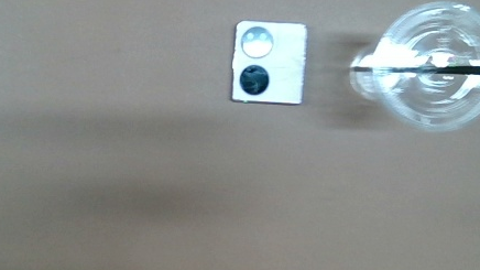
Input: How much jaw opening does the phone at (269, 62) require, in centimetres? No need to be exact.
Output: Roughly 8cm.
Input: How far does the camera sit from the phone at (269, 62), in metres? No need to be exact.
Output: Roughly 0.46m.
